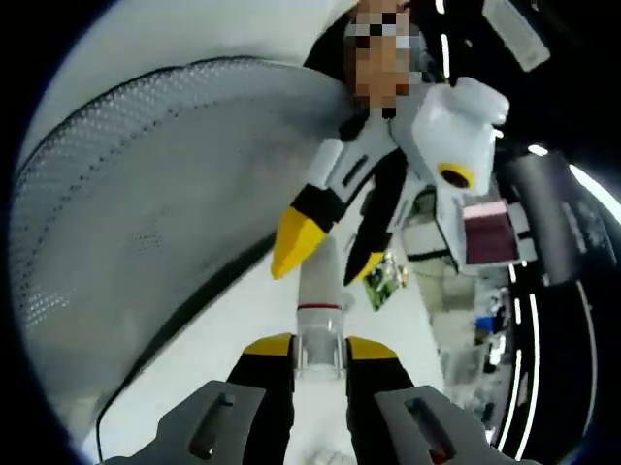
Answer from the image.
Operator: Tell me if the spot at pixel (x=180, y=384) is nearer to the camera than 0.07 m.
(A) Yes
(B) No
Robot: (B)
Operator: Tell me if the spot at pixel (x=310, y=270) is nearer to the camera than 0.2 m.
(A) No
(B) Yes
Robot: (B)
Operator: Tell me if the spot at pixel (x=215, y=262) is nearer to the camera than 0.1 m.
(A) Yes
(B) No
Robot: (B)
Operator: Tell me if the spot at pixel (x=346, y=344) is nearer to the camera than 0.05 m.
(A) No
(B) Yes
Robot: (A)
Operator: Tell me if the spot at pixel (x=148, y=274) is nearer to the camera than 0.22 m.
(A) Yes
(B) No
Robot: (A)
Operator: Tell me if the spot at pixel (x=267, y=86) is nearer to the camera than 0.2 m.
(A) Yes
(B) No
Robot: (A)
Operator: How much distance separates the camera from the spot at pixel (x=283, y=72)?
(A) 0.179 m
(B) 0.095 m
Robot: (B)
